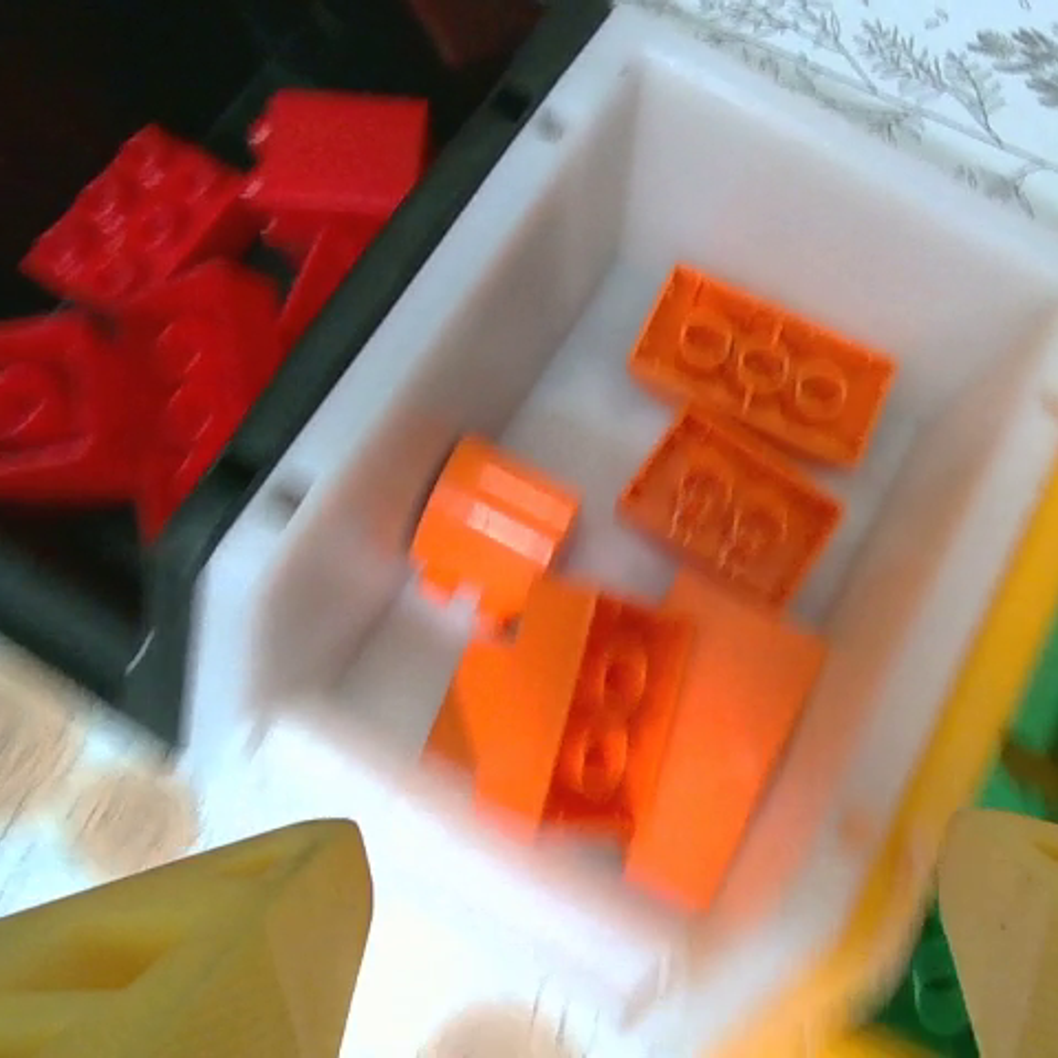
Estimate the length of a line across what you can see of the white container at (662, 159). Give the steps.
Physical size ≈ 17.8 cm
Edges: (432, 901), (879, 144)
Apparent size = √((879 − 432)² + (901 − 144)²) = 879 px
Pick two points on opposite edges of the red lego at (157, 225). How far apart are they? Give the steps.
Physical size ≈ 4.8 cm
Edges: (88, 302), (215, 162)
Apparent size = √((215 − 88)² + (302 − 162)²) = 189 px
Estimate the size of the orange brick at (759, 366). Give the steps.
Physical size ≈ 6.3 cm
Edges: (651, 316), (875, 419)
Apparent size = √((875 − 651)² + (419 − 316)²) = 247 px
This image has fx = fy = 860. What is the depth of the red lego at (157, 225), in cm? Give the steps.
Depth = focal length × physical size / apparent size = 860 × 4.8 / 189 = 21.8 cm
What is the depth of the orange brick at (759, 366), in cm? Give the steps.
Depth = focal length × physical size / apparent size = 860 × 6.3 / 247 = 21.9 cm
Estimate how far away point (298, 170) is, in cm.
21.0
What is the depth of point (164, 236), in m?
0.21
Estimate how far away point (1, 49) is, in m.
0.18
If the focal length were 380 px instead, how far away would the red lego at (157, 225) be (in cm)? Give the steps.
Depth = focal length × physical size / apparent size = 380 × 4.8 / 189 = 9.7 cm
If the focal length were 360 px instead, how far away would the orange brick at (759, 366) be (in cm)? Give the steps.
Depth = focal length × physical size / apparent size = 360 × 6.3 / 247 = 9.2 cm
